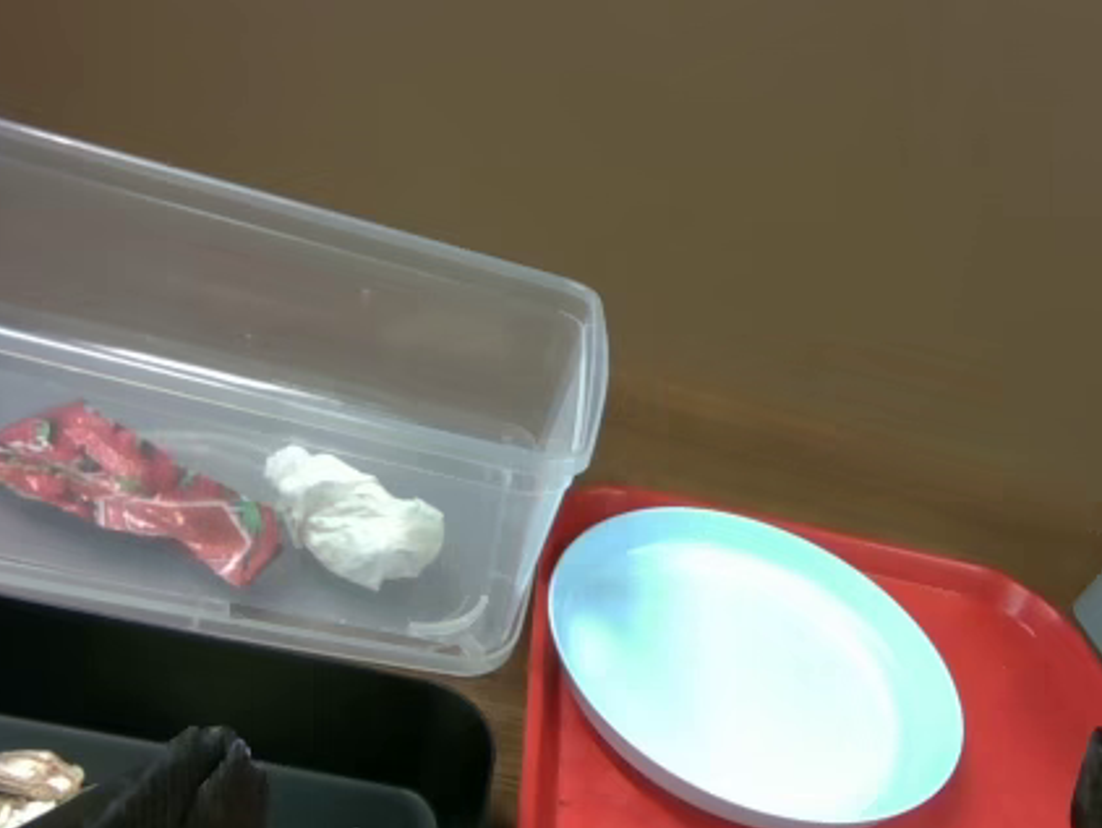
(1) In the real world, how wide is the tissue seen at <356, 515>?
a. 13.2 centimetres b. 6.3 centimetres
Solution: b
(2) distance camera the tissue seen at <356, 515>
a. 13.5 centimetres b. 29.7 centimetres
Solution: b
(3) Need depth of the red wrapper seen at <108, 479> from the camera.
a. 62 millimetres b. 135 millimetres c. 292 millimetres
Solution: c
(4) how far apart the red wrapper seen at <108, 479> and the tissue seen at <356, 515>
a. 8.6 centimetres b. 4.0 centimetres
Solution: a
